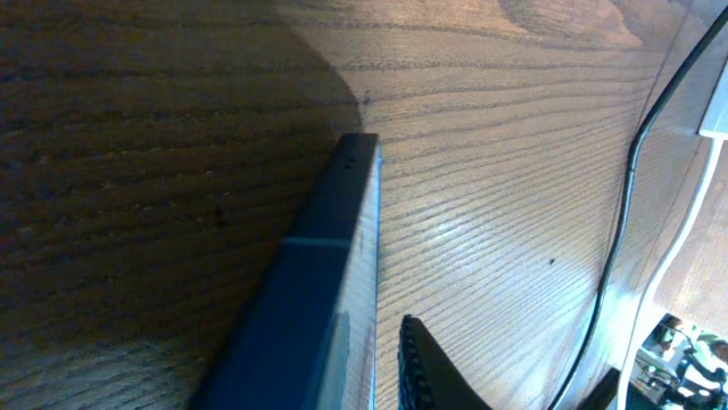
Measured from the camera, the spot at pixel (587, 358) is 35cm away.
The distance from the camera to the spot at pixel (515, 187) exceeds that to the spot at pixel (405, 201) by 4cm.
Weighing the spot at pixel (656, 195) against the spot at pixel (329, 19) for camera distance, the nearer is the spot at pixel (329, 19).
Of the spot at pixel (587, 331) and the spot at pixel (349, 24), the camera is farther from the spot at pixel (587, 331).
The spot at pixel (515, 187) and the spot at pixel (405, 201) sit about 6cm from each other.
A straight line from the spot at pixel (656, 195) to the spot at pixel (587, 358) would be 16cm long.
